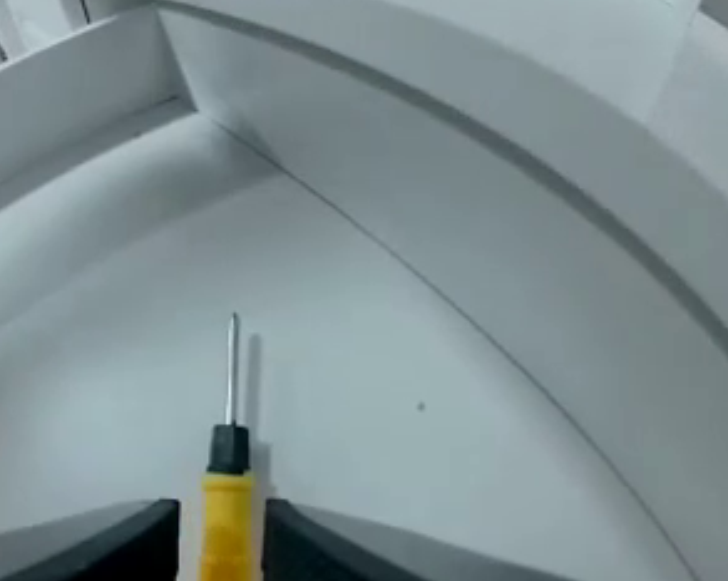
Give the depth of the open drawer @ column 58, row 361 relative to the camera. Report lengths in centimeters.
13.8 centimeters from the camera.

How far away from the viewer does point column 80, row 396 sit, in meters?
Roughly 0.132 meters from the viewpoint.

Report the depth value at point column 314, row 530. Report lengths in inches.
3.2 inches from the camera.

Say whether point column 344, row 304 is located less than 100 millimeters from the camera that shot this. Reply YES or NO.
NO

